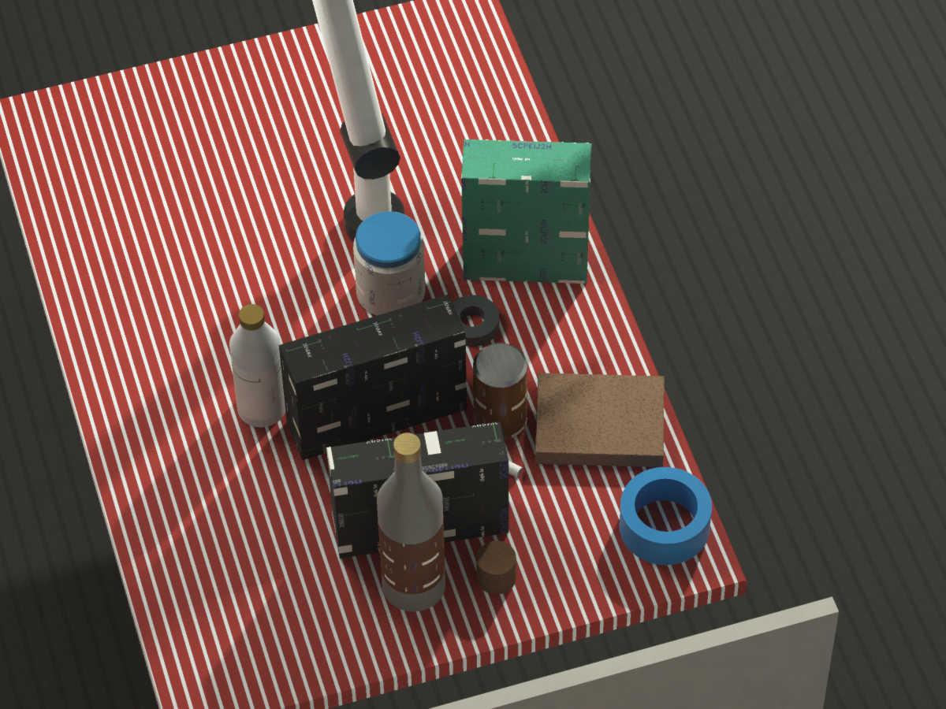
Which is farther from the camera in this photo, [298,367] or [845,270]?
[845,270]

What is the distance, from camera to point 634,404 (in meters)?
3.866

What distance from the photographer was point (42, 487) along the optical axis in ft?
15.508

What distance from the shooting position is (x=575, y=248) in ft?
12.953

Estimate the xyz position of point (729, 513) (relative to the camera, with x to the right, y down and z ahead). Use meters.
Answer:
(0.385, 0.238, 4.687)

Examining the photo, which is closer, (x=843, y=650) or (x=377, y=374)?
(x=377, y=374)

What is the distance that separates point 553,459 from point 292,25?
5.365 feet

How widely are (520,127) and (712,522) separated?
666 millimetres

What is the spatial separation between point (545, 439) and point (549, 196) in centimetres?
30.1

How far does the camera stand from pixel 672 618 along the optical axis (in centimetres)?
458.1

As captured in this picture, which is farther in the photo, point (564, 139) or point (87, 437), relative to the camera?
point (564, 139)

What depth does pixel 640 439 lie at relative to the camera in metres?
3.835

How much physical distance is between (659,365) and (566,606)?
3.841 ft

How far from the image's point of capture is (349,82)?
3789 millimetres

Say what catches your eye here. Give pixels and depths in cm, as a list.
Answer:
- bottle [411, 532]: 358.1 cm

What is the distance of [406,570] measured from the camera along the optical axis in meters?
3.650

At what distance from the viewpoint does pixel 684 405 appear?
15.758 feet

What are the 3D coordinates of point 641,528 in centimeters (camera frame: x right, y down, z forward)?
(20.1, 20.9, 373.3)
